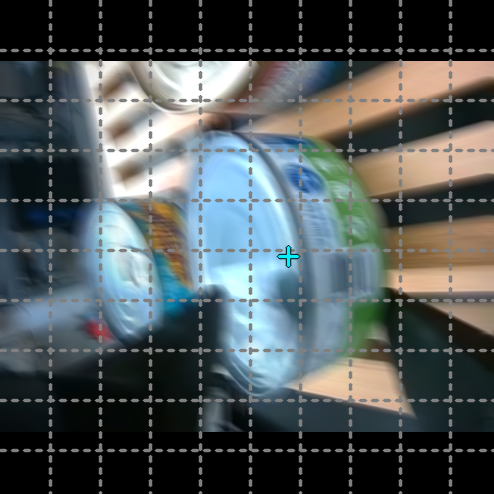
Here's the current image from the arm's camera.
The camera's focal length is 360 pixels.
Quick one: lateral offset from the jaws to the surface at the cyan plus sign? 0.6 cm to the left
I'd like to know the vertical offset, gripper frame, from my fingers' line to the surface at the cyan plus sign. 2.0 cm up
